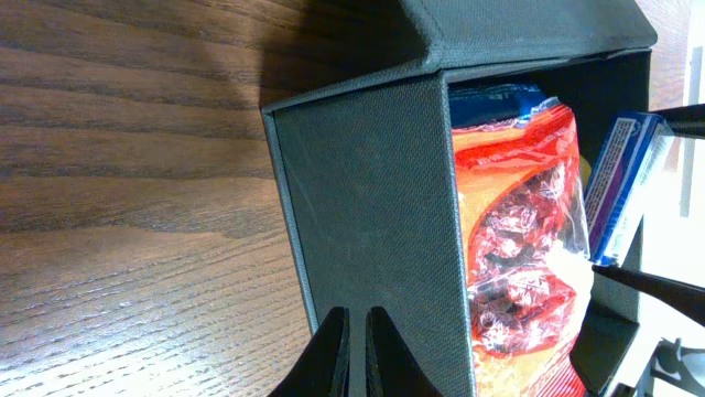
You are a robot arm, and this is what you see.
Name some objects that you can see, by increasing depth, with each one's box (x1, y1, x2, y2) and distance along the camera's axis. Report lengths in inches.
- dark gray storage box: [262, 0, 657, 396], 4.2 in
- red plastic snack bag: [454, 99, 593, 396], 5.4 in

